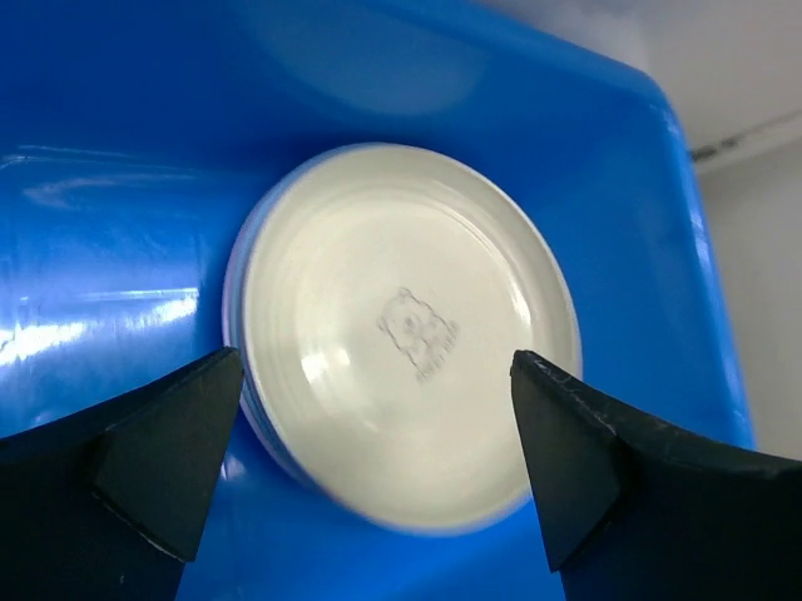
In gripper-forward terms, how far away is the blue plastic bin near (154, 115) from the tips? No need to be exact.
4 inches.

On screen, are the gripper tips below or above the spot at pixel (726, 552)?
Above.

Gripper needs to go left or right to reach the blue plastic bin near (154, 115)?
Left.

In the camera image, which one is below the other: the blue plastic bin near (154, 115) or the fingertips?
The fingertips.

